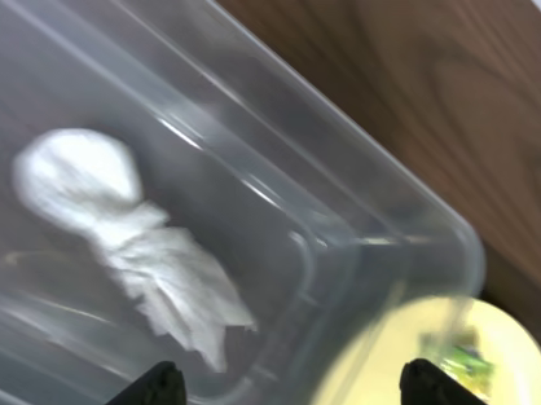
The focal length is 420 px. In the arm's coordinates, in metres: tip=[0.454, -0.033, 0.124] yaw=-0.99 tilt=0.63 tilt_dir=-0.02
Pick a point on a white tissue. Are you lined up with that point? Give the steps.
White tissue: pixel (74, 170)
Going straight down, the gripper lands at: (190, 311)
Error right in the image: about -0.055 m
Error up in the image: about 0.066 m
Image right, in the arm's axes = (cos(yaw), sin(yaw)) = (cos(-0.99), sin(-0.99)) = (0.549, -0.836)
Image up, in the arm's axes = (-sin(yaw), cos(yaw)) = (0.836, 0.549)
Move = error right * image right + error up * image up = -0.055 * (0.549, -0.836) + 0.066 * (0.836, 0.549) = (0.025, 0.082) m
New position = tip + move = (0.454, -0.033) + (0.025, 0.082) = (0.479, 0.049) m
Length of the move = sqrt(0.025^2 + 0.082^2) = 0.086 m
Lined up (within 0.02 m)? 0.086 >= 0.02, so no
